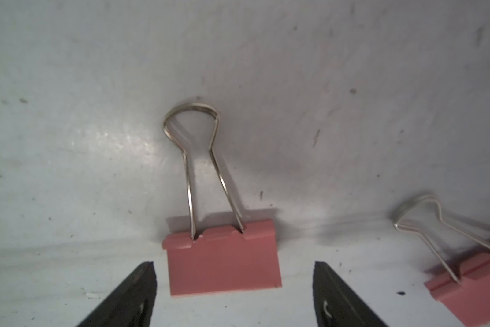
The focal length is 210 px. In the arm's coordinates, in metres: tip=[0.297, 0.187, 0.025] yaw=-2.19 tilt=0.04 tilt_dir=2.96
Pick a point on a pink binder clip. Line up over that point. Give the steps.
Pink binder clip: pixel (224, 259)
Spot straight below the gripper: (236, 274)
Gap right in the image ≈ -0.006 m
Gap up in the image ≈ 0.007 m
Image right, in the arm's axes = (cos(yaw), sin(yaw)) = (cos(-2.19), sin(-2.19)) = (-0.580, -0.814)
Image up, in the arm's axes = (-sin(yaw), cos(yaw)) = (0.814, -0.580)
Move = gap right · image right + gap up · image up = -0.006 · (-0.580, -0.814) + 0.007 · (0.814, -0.580) = (0.009, 0.001) m
New position = tip + move = (0.297, 0.187) + (0.009, 0.001) = (0.306, 0.188) m
Length of the move = √(0.009² + 0.001²) = 0.009 m
Already lined up (within 0.02 m)? 0.009 < 0.02, so yes
